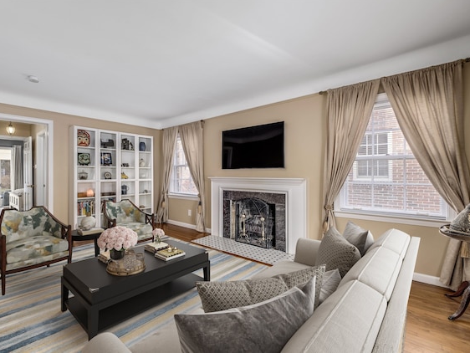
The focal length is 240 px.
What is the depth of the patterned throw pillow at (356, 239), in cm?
186.7
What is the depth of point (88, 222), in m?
3.258
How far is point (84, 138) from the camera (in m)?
4.809
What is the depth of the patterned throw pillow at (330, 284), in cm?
125.1
